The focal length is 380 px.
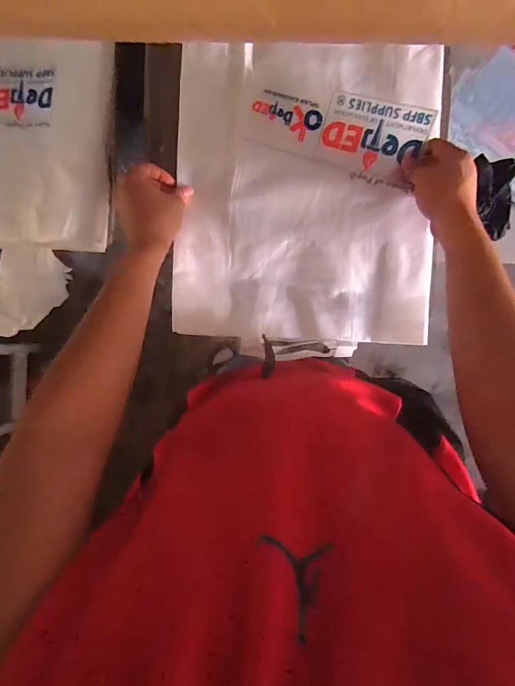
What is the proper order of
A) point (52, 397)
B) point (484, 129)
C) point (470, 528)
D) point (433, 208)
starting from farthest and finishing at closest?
point (484, 129), point (433, 208), point (52, 397), point (470, 528)

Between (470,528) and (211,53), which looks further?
(211,53)

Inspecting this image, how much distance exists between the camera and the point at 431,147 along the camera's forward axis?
473mm

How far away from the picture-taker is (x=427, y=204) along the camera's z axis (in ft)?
1.444

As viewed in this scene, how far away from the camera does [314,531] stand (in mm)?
222

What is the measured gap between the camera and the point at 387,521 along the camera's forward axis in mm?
223

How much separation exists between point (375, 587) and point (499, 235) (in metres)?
0.595

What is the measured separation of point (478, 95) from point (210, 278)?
526 mm

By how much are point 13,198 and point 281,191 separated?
398 millimetres

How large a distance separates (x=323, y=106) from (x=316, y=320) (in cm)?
27.9

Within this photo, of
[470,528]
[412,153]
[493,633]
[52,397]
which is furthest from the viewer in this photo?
[412,153]

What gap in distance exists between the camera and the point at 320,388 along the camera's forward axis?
16.62 inches

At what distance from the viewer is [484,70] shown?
23.53 inches

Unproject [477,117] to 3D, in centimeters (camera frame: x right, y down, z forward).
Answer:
(35.5, -36.4, 61.2)

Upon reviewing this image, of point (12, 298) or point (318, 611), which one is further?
point (12, 298)

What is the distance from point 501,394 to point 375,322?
0.667 ft

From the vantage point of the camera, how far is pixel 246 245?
0.520m

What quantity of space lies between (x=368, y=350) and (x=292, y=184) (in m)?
0.975

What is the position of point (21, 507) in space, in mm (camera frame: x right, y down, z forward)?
(-162, 112, 260)

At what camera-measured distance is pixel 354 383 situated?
0.445 metres

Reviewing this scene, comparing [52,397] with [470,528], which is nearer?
[470,528]

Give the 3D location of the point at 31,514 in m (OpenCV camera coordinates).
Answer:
(-0.152, 0.115, 0.255)

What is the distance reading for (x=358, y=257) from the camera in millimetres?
510
